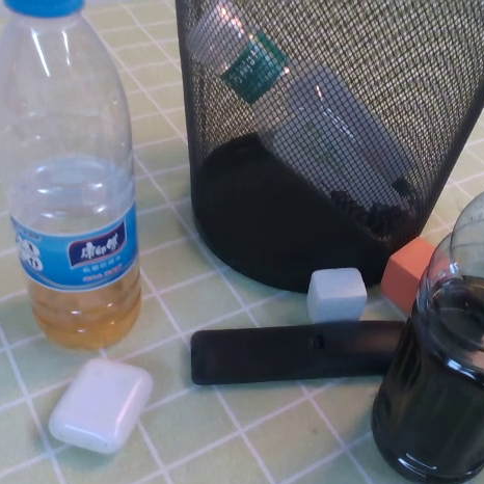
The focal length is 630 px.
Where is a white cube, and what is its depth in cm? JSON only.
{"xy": [337, 293], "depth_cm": 40.0}
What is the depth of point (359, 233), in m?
0.411
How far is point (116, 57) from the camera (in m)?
0.632
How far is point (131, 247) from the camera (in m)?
0.347
